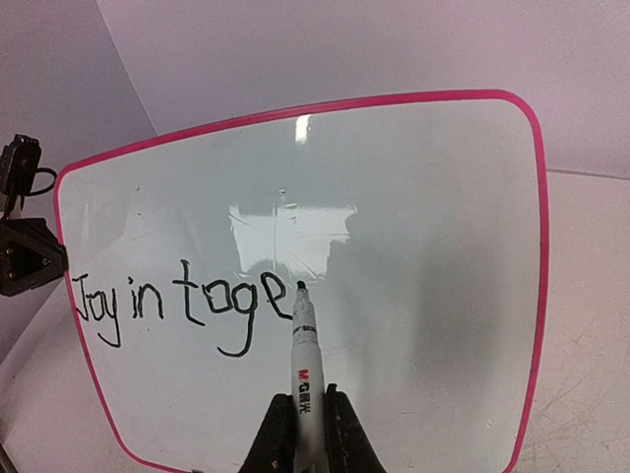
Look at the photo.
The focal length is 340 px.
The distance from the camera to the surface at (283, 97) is 61 centimeters.
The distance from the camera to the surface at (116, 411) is 25 centimeters.
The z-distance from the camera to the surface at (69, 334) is 47 centimeters.
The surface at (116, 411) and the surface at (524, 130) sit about 38 centimeters from each other.
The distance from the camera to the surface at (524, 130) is 16 centimeters.
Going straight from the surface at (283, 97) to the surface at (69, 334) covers 59 centimeters.
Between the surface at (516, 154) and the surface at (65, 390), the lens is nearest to the surface at (516, 154).
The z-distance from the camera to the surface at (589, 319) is 27 centimeters.
